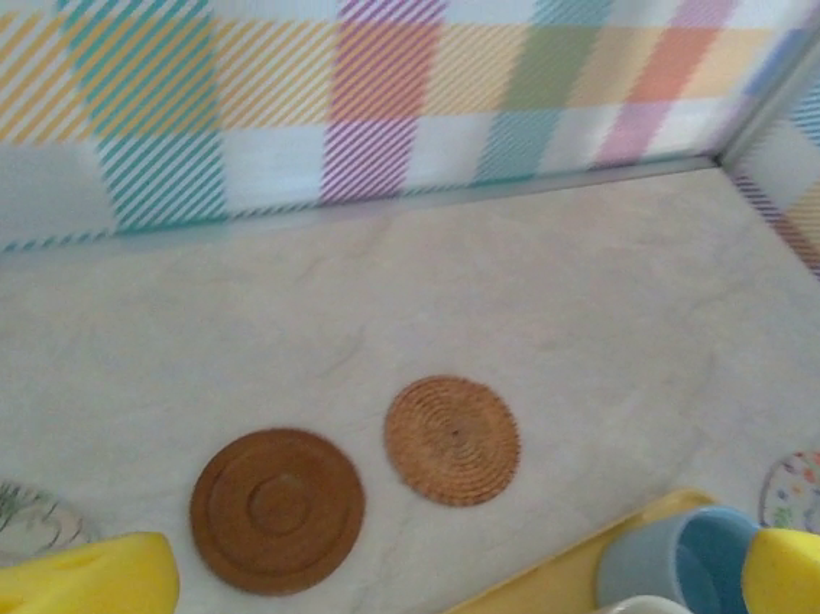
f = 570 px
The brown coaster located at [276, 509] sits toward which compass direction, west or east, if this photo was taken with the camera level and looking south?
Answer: east
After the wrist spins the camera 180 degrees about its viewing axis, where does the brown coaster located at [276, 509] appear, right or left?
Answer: right
